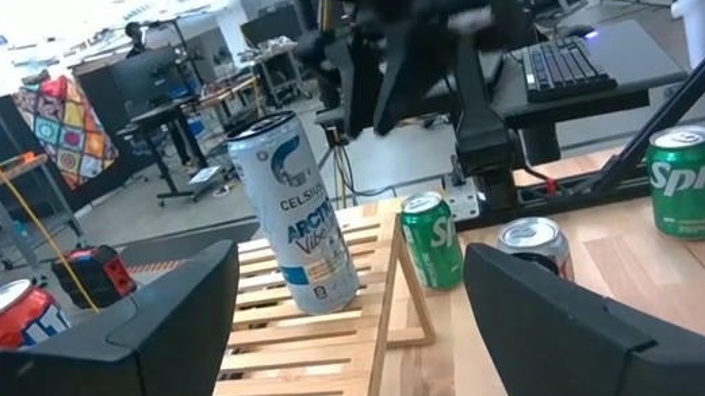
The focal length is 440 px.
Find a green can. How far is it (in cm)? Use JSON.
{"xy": [682, 157], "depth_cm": 46.9}
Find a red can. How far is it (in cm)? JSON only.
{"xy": [15, 316], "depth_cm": 26.6}
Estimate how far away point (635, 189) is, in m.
0.61
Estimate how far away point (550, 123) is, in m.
0.92
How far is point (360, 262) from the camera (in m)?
0.40
